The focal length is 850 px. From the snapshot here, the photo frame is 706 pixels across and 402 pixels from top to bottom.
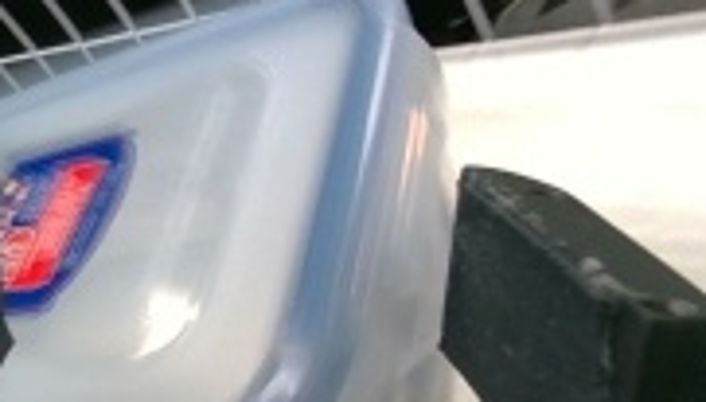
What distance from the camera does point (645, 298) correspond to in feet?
0.276

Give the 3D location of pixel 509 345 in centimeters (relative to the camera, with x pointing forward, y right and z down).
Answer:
(10.1, 1.7, 1.6)

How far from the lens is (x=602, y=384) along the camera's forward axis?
85 mm

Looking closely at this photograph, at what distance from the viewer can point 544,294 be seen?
0.309 ft

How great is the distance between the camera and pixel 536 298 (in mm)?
96

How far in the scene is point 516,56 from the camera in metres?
0.224

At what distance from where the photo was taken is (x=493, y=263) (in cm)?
10.5

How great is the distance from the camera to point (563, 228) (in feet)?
0.325

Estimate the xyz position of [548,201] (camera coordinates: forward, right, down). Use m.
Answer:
(0.107, 0.022, 0.000)

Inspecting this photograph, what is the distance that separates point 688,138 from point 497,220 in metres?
0.092

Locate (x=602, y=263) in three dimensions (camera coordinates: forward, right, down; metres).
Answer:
(0.091, 0.024, 0.006)

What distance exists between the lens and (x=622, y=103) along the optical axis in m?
0.196

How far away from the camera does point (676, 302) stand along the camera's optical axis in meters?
0.084

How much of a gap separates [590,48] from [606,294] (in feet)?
0.449
